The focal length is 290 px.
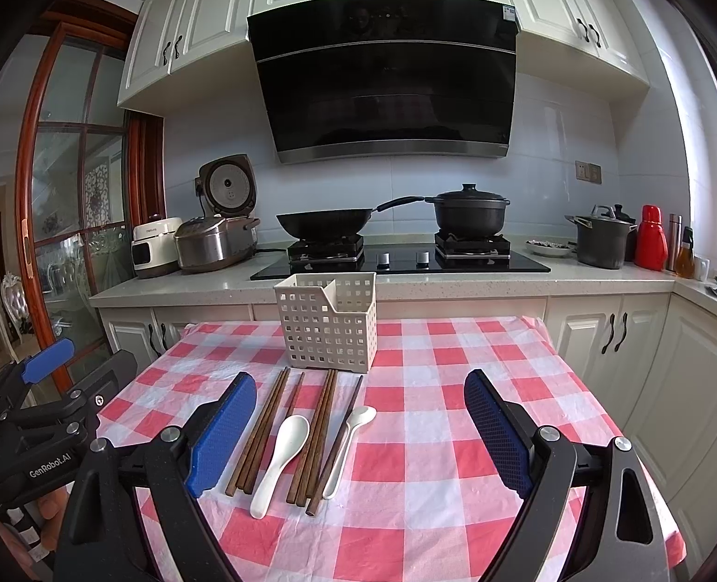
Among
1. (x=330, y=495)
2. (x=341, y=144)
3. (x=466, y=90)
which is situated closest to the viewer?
(x=330, y=495)

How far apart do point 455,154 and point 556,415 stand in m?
0.99

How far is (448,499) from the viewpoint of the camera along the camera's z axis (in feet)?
0.71

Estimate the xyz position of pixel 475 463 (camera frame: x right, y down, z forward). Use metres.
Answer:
(0.129, 0.189, 0.256)

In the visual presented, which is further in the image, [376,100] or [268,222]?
[268,222]

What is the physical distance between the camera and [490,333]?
0.55m

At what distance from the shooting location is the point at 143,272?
93.6 cm

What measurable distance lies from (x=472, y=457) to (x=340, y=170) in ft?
3.69

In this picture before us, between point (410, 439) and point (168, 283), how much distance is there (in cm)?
89.2

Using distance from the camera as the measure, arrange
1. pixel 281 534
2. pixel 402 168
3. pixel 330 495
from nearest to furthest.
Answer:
pixel 281 534, pixel 330 495, pixel 402 168

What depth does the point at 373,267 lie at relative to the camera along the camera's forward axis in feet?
2.47

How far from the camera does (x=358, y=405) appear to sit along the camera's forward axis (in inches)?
14.94

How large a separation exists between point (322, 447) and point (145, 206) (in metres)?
1.55

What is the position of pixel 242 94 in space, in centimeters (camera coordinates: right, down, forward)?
(-54.3, -93.1, 103.7)

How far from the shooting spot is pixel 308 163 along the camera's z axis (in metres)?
1.13

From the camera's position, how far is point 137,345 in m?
0.80

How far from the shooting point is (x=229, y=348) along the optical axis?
0.56 m

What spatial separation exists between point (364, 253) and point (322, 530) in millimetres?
857

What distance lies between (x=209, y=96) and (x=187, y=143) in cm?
27.0

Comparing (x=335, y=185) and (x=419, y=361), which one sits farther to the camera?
(x=335, y=185)

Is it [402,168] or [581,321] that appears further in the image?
[402,168]

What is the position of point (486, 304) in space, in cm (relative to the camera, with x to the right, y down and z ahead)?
(29.6, 3.1, 61.7)

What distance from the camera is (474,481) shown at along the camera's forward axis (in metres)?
0.23
